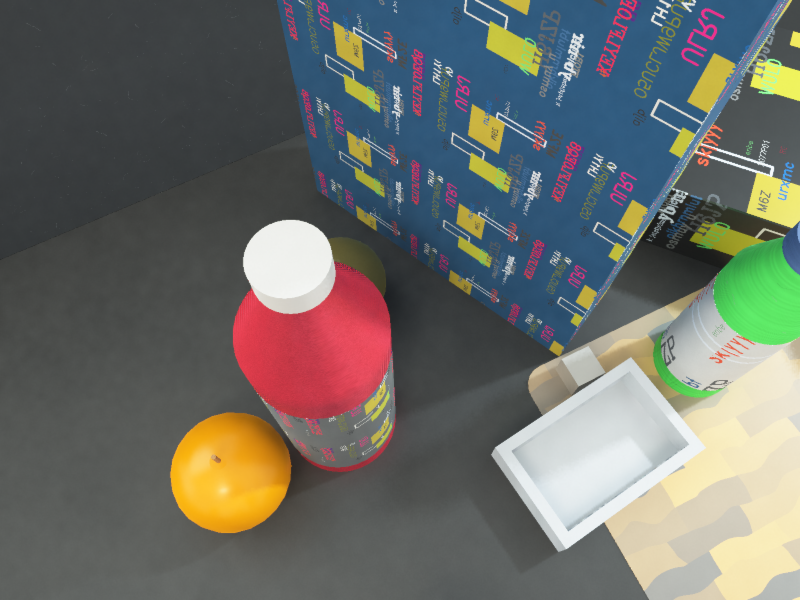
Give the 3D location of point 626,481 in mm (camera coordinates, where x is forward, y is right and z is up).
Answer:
(402, 134, -108)

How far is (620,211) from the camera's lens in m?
0.288

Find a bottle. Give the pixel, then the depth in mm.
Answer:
(316,347), 255 mm

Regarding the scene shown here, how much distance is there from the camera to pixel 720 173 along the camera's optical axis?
0.419 m

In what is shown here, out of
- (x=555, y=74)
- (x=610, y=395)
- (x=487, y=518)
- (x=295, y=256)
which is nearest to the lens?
(x=295, y=256)

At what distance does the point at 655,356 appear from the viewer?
43.3 cm

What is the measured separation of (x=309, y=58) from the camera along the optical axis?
35.9 centimetres

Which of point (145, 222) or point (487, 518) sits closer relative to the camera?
point (487, 518)

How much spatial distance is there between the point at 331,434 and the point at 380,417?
0.033 m

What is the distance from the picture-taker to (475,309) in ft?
1.485

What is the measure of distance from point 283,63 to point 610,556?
0.518 meters

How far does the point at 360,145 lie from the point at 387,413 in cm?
15.6

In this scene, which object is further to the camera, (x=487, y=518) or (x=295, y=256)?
(x=487, y=518)

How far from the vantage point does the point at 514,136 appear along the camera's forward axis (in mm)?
296

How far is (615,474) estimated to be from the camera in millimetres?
404

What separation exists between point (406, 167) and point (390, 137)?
21mm

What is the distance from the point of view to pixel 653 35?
0.213m

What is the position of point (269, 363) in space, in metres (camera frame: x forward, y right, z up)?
(0.264, -0.051, -0.025)
